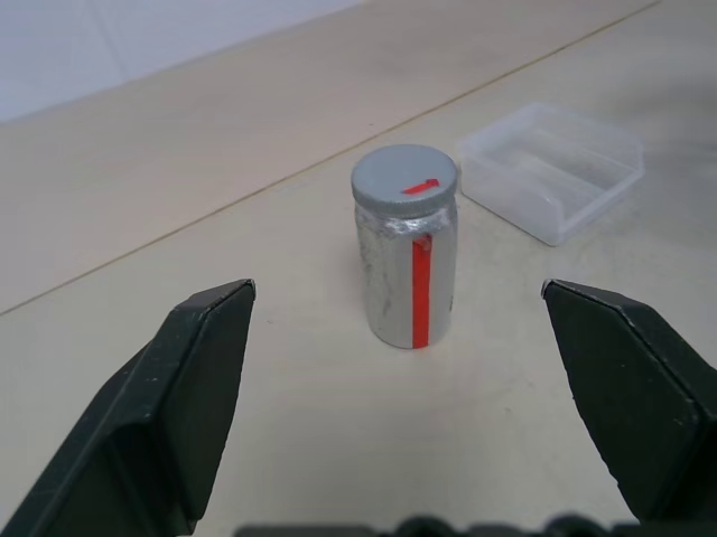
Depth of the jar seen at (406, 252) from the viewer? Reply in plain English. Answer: From where the picture was taken, the jar seen at (406, 252) is about 7.6 in away.
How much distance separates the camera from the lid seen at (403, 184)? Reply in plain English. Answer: The z-distance from the camera to the lid seen at (403, 184) is 7.4 in.
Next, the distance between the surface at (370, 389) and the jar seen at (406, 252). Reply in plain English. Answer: The direct distance between the surface at (370, 389) and the jar seen at (406, 252) works out to 2.8 in.
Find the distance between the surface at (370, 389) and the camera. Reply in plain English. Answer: The distance between the lens and the surface at (370, 389) is 8.5 in.
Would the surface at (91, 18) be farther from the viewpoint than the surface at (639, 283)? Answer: yep
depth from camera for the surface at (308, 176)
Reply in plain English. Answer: The estimated depth of the surface at (308, 176) from the camera is 14.1 in.
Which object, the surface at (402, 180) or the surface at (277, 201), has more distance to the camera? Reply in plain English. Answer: Between the surface at (402, 180) and the surface at (277, 201), the one lying at greater depth is the surface at (277, 201).
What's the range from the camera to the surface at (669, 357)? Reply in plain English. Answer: The surface at (669, 357) is at a depth of 2.6 in.
